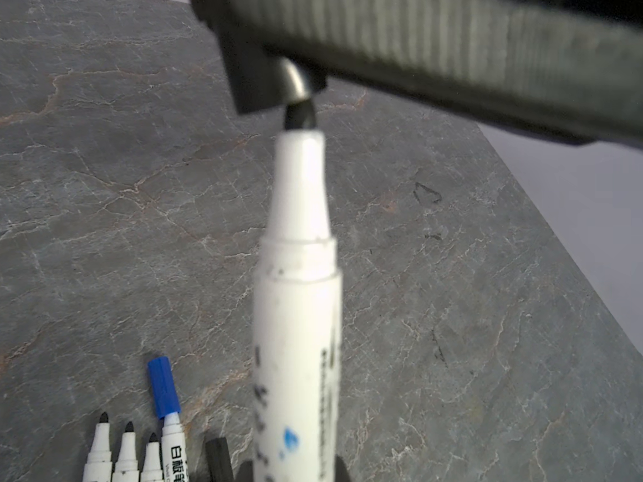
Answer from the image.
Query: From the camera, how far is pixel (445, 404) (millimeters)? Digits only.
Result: 334
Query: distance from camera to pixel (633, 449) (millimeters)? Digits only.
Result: 430
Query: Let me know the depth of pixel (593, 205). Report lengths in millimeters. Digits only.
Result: 598
